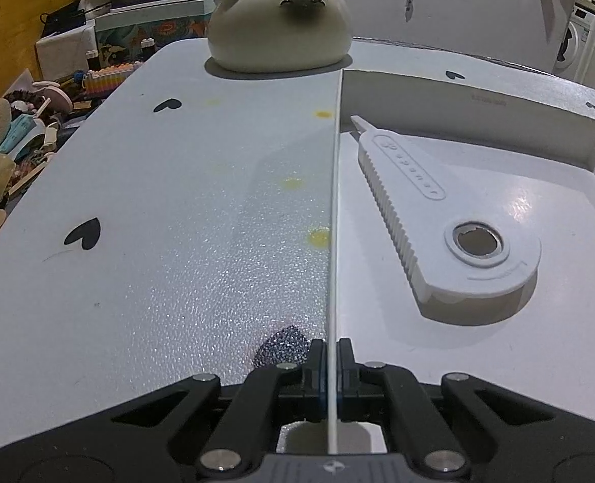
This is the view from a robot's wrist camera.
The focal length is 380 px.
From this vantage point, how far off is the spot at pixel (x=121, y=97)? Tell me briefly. Somewhere near 38 cm.
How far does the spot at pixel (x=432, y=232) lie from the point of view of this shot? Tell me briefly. Close to 20 cm.
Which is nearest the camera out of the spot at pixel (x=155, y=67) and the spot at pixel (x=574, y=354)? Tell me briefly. The nearer one is the spot at pixel (x=574, y=354).
